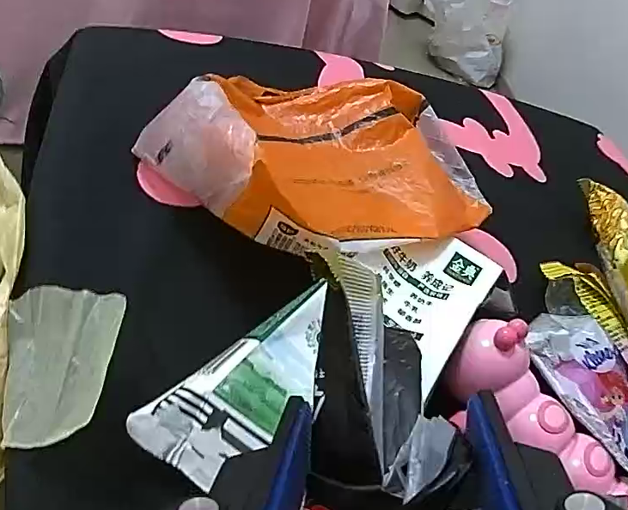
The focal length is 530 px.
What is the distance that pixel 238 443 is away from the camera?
14.0 centimetres

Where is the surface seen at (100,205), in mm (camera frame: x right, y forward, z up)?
(-96, 221, 23)

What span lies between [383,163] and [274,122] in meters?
0.06

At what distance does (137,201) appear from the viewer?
230 mm

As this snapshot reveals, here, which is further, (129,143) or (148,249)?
(129,143)

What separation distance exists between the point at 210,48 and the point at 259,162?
218mm

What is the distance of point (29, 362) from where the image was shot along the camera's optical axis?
0.15 meters

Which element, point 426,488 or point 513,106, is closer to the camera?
point 426,488

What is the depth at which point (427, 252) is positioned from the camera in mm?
219

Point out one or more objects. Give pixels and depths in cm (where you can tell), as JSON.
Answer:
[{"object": "black wrapper", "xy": [377, 389], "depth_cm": 10.9}, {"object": "orange wrapper", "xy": [334, 167], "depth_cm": 22.5}, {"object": "white-green pouch", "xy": [238, 396], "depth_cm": 14.7}, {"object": "clear bag", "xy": [466, 9]}]

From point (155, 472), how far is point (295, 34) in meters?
0.40

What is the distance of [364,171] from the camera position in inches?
9.14

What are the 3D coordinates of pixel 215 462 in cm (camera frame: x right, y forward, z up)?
(-2.9, 14.0, -5.8)

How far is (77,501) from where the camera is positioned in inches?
5.30

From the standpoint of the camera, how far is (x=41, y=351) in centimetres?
15.5

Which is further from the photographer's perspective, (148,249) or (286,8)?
(286,8)

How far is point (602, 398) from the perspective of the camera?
0.19 meters

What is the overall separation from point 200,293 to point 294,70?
0.22 metres
